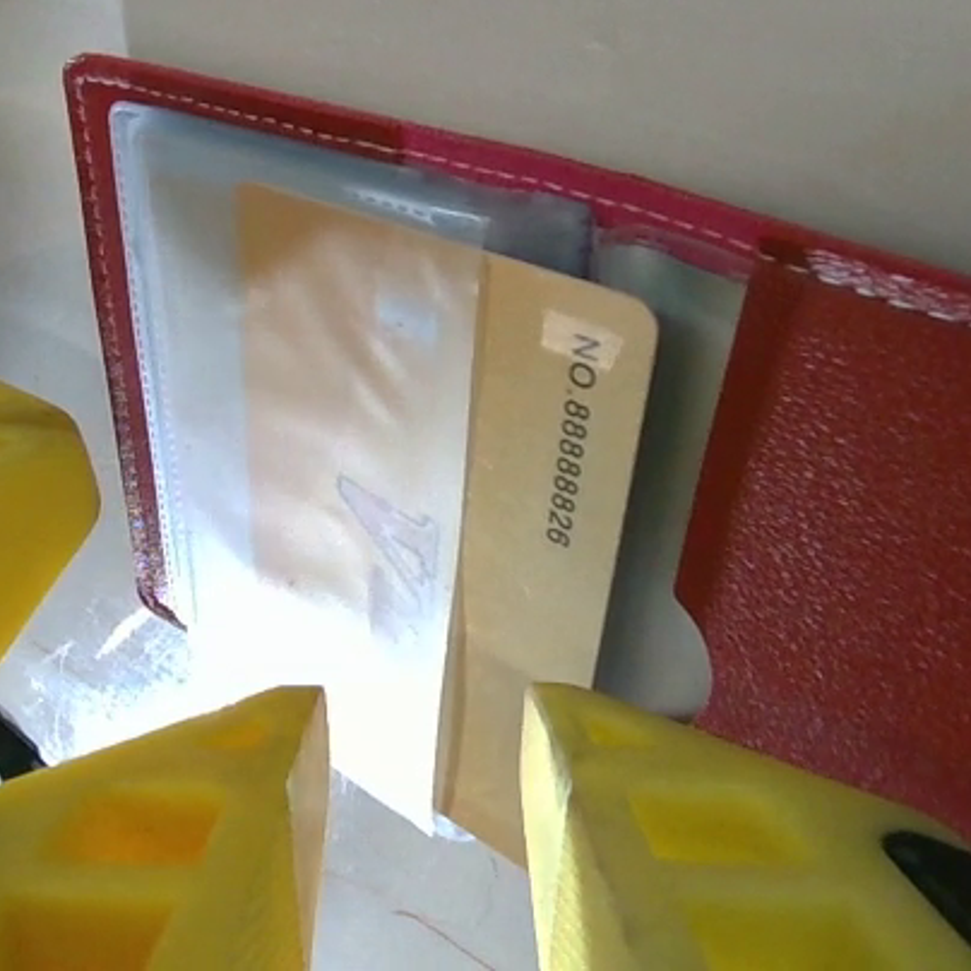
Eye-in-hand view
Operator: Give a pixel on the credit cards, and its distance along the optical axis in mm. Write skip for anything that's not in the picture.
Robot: 561,503, 101 mm
